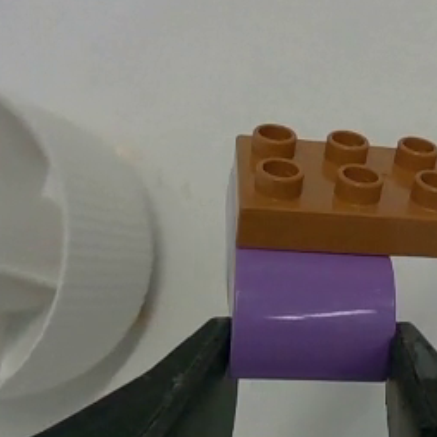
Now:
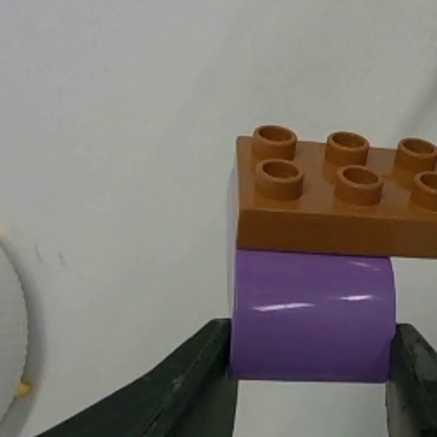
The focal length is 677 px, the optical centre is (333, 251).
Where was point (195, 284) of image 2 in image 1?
hidden
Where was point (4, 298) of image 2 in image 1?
[138, 224]
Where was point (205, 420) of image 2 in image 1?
on the gripper
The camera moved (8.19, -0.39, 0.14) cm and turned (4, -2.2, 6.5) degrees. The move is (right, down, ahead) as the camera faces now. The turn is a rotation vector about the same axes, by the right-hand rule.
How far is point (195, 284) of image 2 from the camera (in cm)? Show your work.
Match in image 1: hidden, so can't triangulate
Estimated depth ≈ 34.2 cm
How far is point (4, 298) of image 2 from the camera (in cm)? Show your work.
Match in image 1: (138, 224)
Lens distortion: small
Corrected for the turn = (138, 224) rotated by (-4, 2.2, -6.5) degrees = (167, 292)
Shift in x = 167 - 4 = 163 px
Pixels from centre = 167 - 333 = -166 px
Depth = (focal length · move right - pixels from centre · move ahead) / shift = (677 · 8.19 - (-166) · 0.14) / 163 = (5544.63 - (-23.24)) / 163 = 5567.87 / 163 = 34.2 cm
